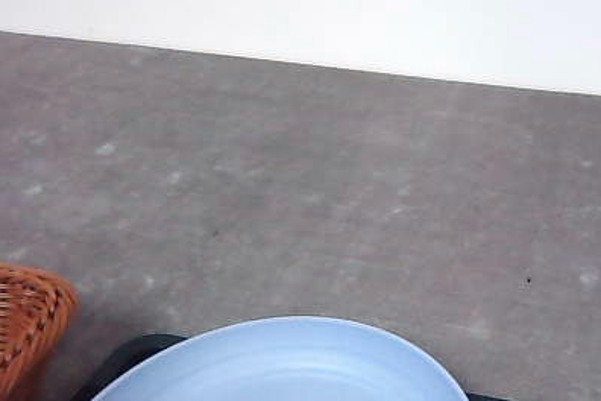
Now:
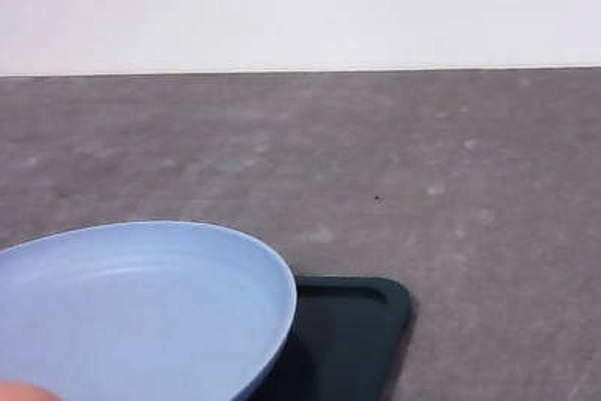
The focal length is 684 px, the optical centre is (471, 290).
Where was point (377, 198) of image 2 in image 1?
[529, 280]
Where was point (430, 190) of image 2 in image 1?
[584, 277]
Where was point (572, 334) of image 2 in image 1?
out of view
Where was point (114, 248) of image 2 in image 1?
[291, 343]
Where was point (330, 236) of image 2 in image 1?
[487, 330]
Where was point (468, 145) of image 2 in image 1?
out of view
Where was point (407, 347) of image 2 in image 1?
out of view
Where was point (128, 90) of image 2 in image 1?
[258, 84]
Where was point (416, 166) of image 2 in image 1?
[566, 239]
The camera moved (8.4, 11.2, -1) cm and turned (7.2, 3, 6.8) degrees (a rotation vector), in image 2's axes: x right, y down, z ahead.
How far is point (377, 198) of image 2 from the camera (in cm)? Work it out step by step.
Same point in image 1: (529, 280)
Lens distortion: small
Corrected for the turn = (529, 280) rotated by (-7.2, -3, -6.8) degrees = (497, 361)
Disparity in y = 361 − 198 = 163 px
Pixels from centre = 361 − 290 = 71 px
Depth = (focal length × move down − pixels from centre × move ahead) ÷ disparity = (684 × 11.2 − 71 × (-1)) ÷ 163 = (7660.8 − (-71)) ÷ 163 = 7731.8 ÷ 163 = 47.4 cm
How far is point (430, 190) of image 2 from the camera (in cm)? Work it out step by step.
Same point in image 1: (584, 277)
Lens distortion: small
Corrected for the turn = (584, 277) rotated by (-7.2, -3, -6.8) degrees = (551, 352)
Disparity in y = 352 − 190 = 162 px
Pixels from centre = 352 − 290 = 62 px
Depth = (focal length × move down − pixels from centre × move ahead) ÷ disparity = (684 × 11.2 − 62 × (-1)) ÷ 162 = (7660.8 − (-62)) ÷ 162 = 7722.8 ÷ 162 = 47.7 cm
